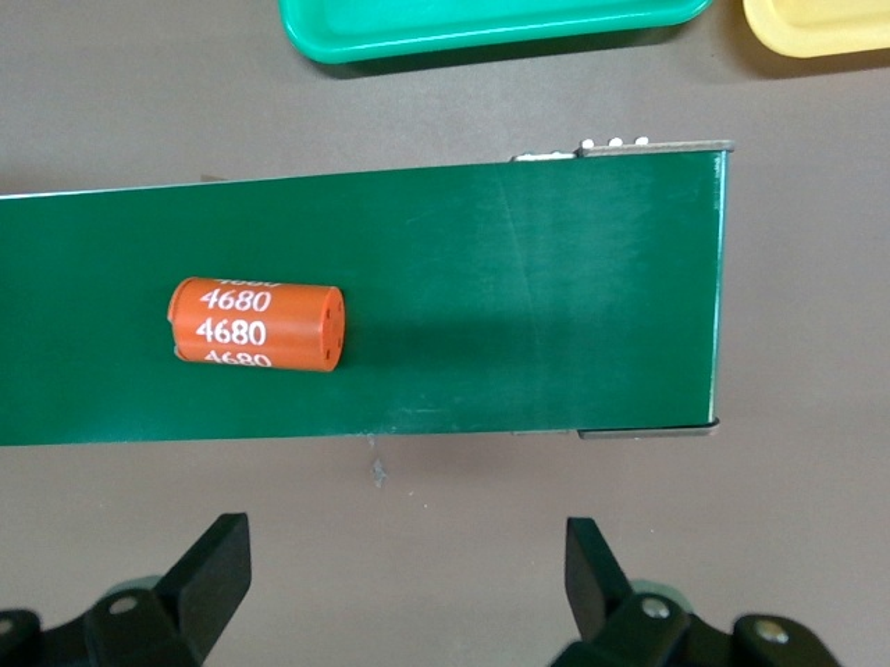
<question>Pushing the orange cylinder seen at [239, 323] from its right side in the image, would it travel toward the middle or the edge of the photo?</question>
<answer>the edge</answer>
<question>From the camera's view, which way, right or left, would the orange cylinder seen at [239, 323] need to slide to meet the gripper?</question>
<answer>right</answer>
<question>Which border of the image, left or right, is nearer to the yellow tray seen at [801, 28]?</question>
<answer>right</answer>
